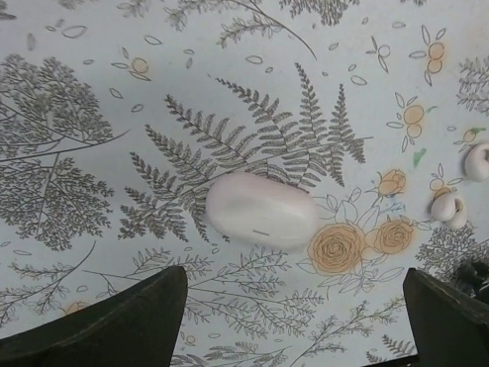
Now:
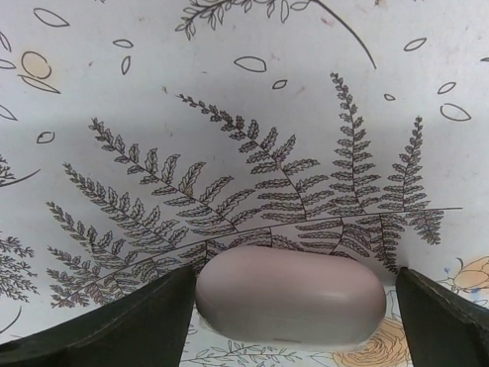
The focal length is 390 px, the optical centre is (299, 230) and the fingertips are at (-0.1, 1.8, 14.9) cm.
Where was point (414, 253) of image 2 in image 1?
[352, 170]
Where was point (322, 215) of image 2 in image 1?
[296, 148]
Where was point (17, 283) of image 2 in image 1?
[97, 220]
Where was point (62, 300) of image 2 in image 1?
[127, 231]
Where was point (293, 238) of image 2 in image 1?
[280, 166]
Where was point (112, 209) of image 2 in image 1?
[171, 154]
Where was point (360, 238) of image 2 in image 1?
[320, 162]
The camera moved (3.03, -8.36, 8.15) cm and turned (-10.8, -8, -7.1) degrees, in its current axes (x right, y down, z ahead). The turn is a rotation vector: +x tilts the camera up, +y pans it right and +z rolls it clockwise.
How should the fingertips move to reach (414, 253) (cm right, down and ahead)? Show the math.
In image 1: (352, 170)
Lens distortion: small
Corrected for the turn = (352, 170) rotated by (10.8, 8, 7.1) degrees = (425, 100)
Disparity in y = 100 - 253 = -153 px
Pixels from centre = 100 - 230 = -130 px
Depth = (focal length · move down - pixels from centre · move ahead) / disparity = (390 · (-8.36) - (-130) · 8.15) / (-153) = (-3260.4 - (-1059.5)) / (-153) = -2200.9 / (-153) = 14.4 cm
Right of the camera = (x - centre x) · depth / focal length = (414 - 299) · 14.4 / 390 = 4.2 cm
Down from the camera = (y - centre y) · depth / focal length = (253 - 230) · 14.4 / 390 = 0.8 cm
From the fingertips = (right, down, depth) - fingertips = (4.2, 0.8, 14.4) - (-0.1, 1.8, 14.9) = (4.3, -1.0, -0.5) cm
Between the fingers? maybe
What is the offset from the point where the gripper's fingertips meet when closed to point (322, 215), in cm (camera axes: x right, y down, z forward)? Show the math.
In image 1: (296, 148)
Lens distortion: small
Corrected for the turn = (296, 148) rotated by (10.8, 8, 7.1) degrees = (368, 70)
Disparity in y = 70 - 215 = -145 px
Pixels from centre = 70 - 230 = -160 px
Depth = (focal length · move down - pixels from centre · move ahead) / disparity = (390 · (-8.36) - (-160) · 8.15) / (-145) = (-3260.4 - (-1304)) / (-145) = -1956.4 / (-145) = 13.5 cm
Right of the camera = (x - centre x) · depth / focal length = (322 - 299) · 13.5 / 390 = 0.8 cm
Down from the camera = (y - centre y) · depth / focal length = (215 - 230) · 13.5 / 390 = -0.5 cm
From the fingertips = (right, down, depth) - fingertips = (0.8, -0.5, 13.5) - (-0.1, 1.8, 14.9) = (0.9, -2.3, -1.4) cm
Between the fingers? no
